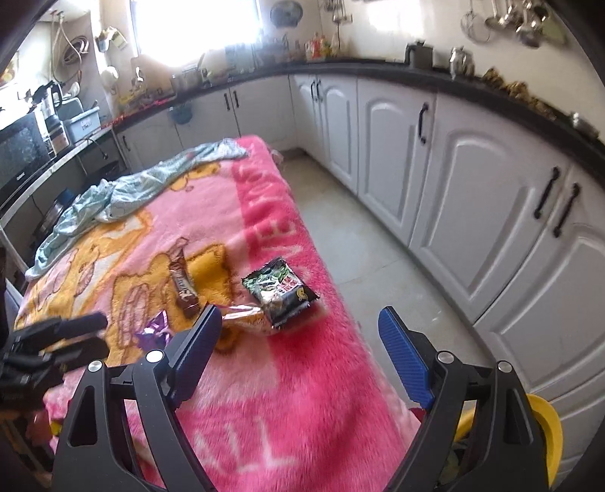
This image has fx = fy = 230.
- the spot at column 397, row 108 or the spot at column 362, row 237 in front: the spot at column 397, row 108
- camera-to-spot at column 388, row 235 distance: 105cm
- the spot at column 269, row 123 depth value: 150cm
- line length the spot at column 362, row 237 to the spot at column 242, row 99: 121cm
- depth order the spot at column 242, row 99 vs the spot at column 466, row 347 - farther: the spot at column 242, row 99
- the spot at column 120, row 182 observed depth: 48cm
